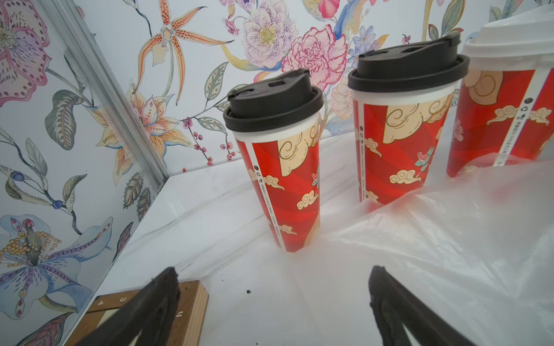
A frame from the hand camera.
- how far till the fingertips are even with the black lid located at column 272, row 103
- 3.3 in
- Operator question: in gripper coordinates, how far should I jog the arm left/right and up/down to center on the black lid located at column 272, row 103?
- left 0.1 in, then up 2.5 in
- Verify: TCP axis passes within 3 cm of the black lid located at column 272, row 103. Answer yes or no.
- no
